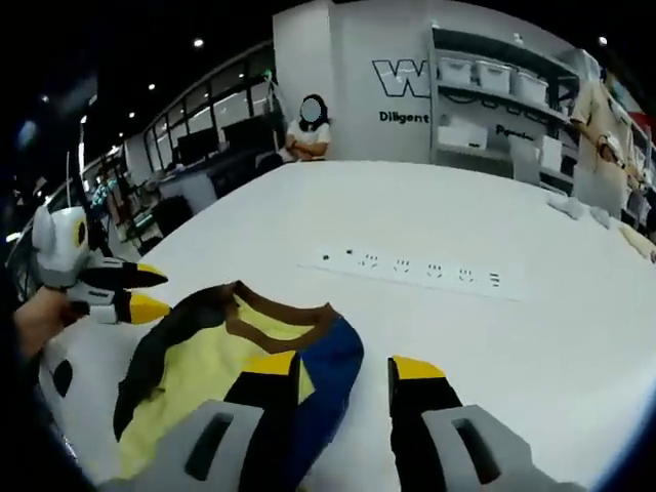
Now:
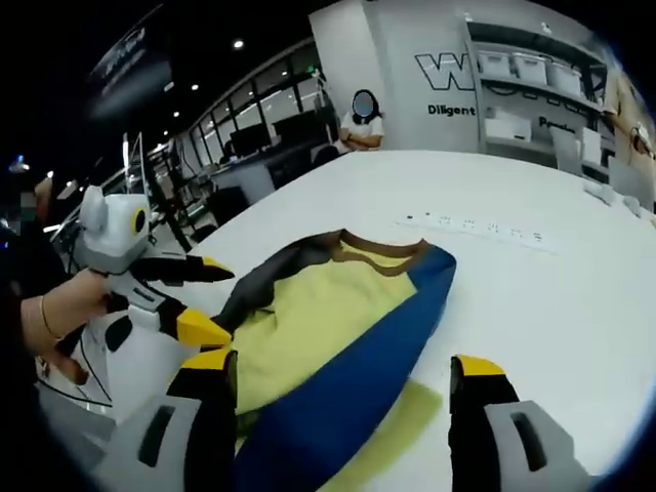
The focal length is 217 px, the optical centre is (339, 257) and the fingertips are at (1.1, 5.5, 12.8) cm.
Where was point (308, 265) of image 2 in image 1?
[201, 328]
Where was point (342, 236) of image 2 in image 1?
[238, 290]
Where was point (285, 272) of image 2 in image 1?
[178, 336]
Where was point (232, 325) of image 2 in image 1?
[130, 405]
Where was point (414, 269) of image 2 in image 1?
[312, 350]
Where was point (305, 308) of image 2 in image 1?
[195, 386]
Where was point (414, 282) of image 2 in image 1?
[307, 371]
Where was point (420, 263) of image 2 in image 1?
[320, 343]
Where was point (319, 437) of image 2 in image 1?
out of view
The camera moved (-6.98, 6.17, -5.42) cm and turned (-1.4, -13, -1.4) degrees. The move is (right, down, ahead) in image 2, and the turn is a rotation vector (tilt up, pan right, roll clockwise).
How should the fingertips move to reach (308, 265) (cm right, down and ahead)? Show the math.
Match in image 1: (201, 328)
Lens distortion: too large to triangulate
Depth ≈ 29.2 cm
Right of the camera = (x - centre x) * depth / focal length = (308 - 339) * 29.2 / 217 = -4.2 cm
Down from the camera = (y - centre y) * depth / focal length = (265 - 257) * 29.2 / 217 = 1.1 cm
Offset = (right, down, depth) - fingertips = (-4.2, 1.1, 29.2) - (1.1, 5.5, 12.8) = (-5.3, -4.4, 16.4) cm
Between the fingers? no
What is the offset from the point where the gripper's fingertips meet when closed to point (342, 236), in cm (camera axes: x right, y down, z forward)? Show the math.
Match in image 1: (238, 290)
Lens distortion: too large to triangulate
Depth ≈ 31.6 cm
Right of the camera = (x - centre x) * depth / focal length = (342 - 339) * 31.6 / 217 = 0.4 cm
Down from the camera = (y - centre y) * depth / focal length = (236 - 257) * 31.6 / 217 = -3.1 cm
Offset = (right, down, depth) - fingertips = (0.4, -3.1, 31.6) - (1.1, 5.5, 12.8) = (-0.7, -8.6, 18.8) cm
Between the fingers? no
